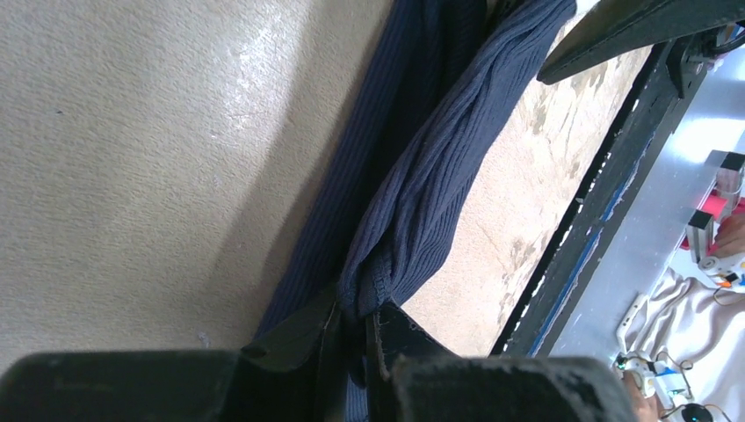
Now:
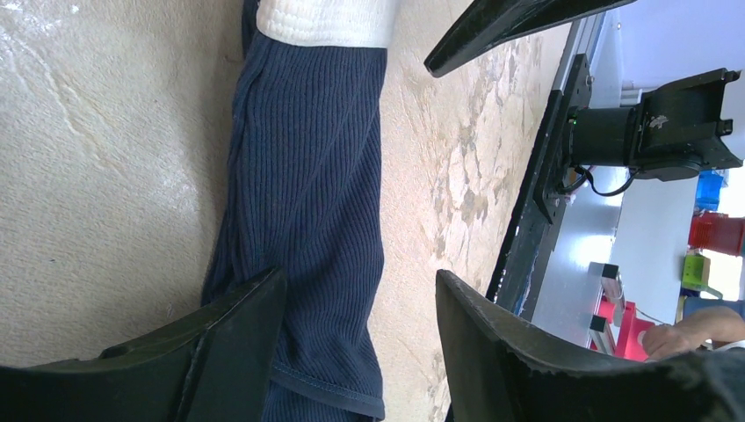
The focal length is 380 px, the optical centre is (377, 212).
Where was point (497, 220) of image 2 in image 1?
[615, 90]
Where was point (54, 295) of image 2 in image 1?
[74, 157]
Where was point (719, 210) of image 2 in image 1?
out of view
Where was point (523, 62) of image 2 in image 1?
out of view
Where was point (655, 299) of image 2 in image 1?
out of view
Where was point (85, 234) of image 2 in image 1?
[93, 79]
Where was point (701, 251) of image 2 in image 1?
out of view
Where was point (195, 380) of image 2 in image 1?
on the gripper
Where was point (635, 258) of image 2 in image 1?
out of view
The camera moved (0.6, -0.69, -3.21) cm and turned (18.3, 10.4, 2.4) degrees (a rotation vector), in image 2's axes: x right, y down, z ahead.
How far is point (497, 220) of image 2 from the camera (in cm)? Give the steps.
In image 1: (615, 90)
Lens distortion: small
With the camera's turn undone = (615, 90) rotated by (-18.3, -10.4, -2.4) degrees = (517, 213)
Parallax in x = 517 − 497 = 20 px
Pixels from centre = 517 − 377 = 140 px
Depth = (focal length × move right − pixels from centre × move ahead) / parallax = (380 × 0.6 − 140 × (-3.21)) / 20 = (228 − (-449.4)) / 20 = 677.4 / 20 = 33.9 cm
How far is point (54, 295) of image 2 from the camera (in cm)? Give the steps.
In image 1: (74, 157)
Lens distortion: small
With the camera's turn undone = (74, 157) rotated by (-18.3, -10.4, -2.4) degrees = (-64, 298)
Parallax in x = -64 − 54 = -118 px
Pixels from centre = -64 − 377 = -441 px
Depth = (focal length × move right − pixels from centre × move ahead) / parallax = (380 × 0.6 − (-441) × (-3.21)) / (-118) = (228 − 1415.61) / (-118) = -1187.61 / (-118) = 10.1 cm
